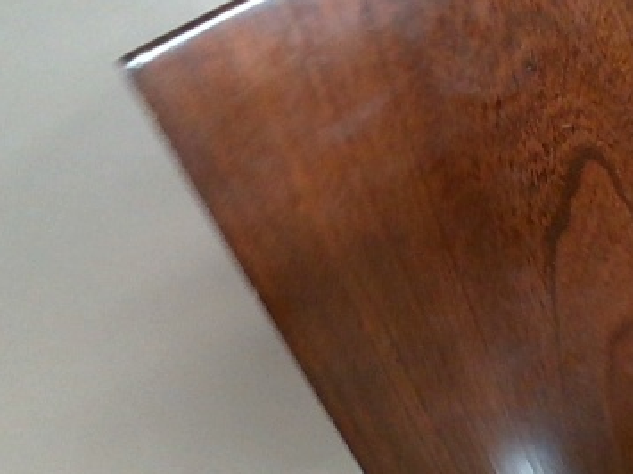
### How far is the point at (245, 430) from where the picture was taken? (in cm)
59.3 centimeters

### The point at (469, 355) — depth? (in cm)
32.3 centimeters

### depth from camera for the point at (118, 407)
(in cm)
58.5 centimeters

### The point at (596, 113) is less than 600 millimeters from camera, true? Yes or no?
yes

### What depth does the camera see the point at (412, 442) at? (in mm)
342 millimeters

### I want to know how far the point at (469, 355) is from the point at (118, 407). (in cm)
36.3 centimeters

